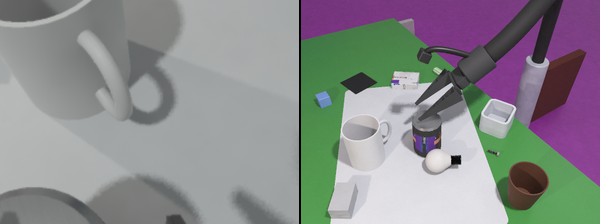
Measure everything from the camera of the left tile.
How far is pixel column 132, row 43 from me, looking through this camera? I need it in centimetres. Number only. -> 29.9
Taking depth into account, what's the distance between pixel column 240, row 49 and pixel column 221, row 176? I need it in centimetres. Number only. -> 10.4
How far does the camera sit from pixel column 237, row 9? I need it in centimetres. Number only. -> 31.0
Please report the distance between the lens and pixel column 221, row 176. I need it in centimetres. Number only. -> 25.2
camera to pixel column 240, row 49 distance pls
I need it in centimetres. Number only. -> 29.4
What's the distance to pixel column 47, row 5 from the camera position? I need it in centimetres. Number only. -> 26.9
